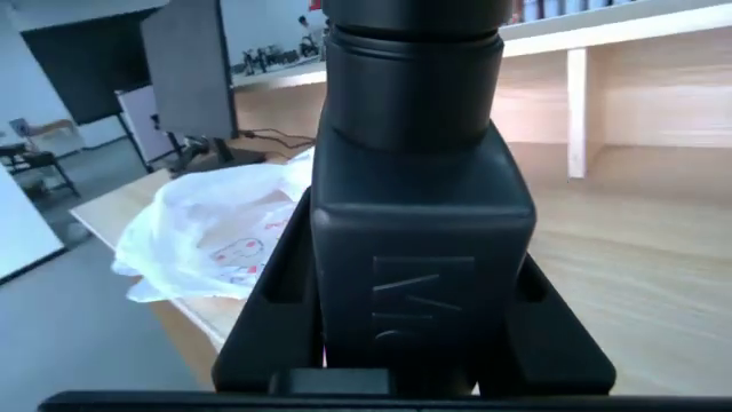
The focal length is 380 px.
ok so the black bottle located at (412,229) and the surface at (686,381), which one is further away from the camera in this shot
the surface at (686,381)

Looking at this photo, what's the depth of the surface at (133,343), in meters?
about 1.833 m

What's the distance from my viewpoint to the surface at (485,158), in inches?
about 2.7 in

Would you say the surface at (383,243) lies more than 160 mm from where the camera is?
no

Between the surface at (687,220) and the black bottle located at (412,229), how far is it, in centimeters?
about 48.6 cm

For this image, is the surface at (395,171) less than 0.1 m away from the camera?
yes

